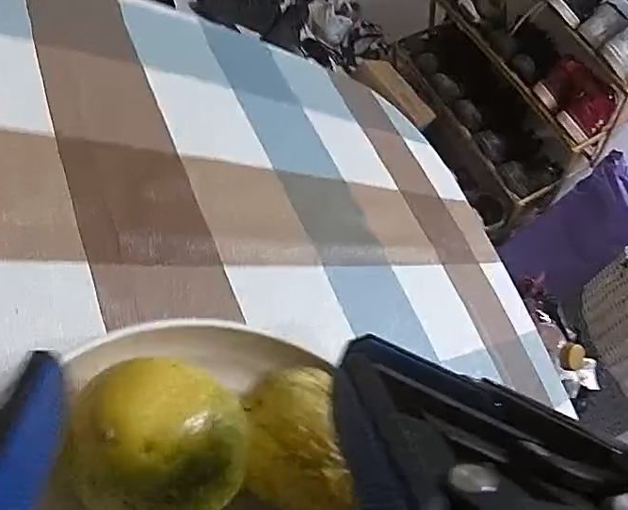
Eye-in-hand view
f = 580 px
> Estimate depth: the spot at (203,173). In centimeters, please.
About 26.3 centimeters
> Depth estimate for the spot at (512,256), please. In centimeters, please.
About 150.6 centimeters
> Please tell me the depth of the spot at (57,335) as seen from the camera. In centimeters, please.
About 16.4 centimeters
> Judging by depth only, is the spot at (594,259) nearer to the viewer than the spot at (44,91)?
No
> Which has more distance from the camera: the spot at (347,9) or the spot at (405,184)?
The spot at (347,9)
